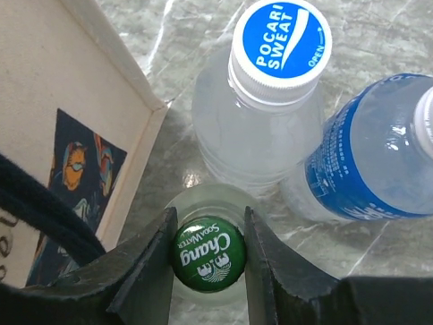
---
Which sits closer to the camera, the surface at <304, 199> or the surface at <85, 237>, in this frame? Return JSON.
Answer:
{"result": "surface at <85, 237>"}
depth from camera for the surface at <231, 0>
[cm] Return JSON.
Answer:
{"result_cm": 33.5}
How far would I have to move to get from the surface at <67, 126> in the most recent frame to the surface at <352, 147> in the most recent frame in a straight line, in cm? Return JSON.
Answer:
{"result_cm": 12.8}
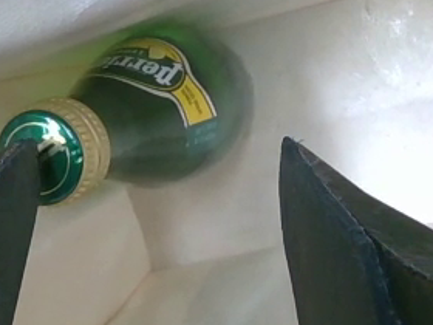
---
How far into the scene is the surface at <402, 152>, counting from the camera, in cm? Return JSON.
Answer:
{"result_cm": 31.9}
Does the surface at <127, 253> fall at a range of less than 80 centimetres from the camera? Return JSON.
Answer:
{"result": true}
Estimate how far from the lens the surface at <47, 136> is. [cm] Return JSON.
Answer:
{"result_cm": 15.4}
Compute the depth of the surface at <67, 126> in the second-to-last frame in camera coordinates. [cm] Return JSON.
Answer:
{"result_cm": 16.5}
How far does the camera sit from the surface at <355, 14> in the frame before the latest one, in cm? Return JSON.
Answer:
{"result_cm": 32.9}
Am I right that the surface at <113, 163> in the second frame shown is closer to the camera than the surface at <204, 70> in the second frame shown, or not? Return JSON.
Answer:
{"result": true}
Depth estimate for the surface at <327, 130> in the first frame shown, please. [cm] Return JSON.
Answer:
{"result_cm": 17.4}
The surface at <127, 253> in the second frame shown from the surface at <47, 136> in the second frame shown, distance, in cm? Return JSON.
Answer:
{"result_cm": 17.1}
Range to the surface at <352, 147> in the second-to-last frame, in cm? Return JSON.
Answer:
{"result_cm": 14.4}
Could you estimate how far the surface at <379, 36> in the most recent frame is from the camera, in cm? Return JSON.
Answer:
{"result_cm": 30.8}
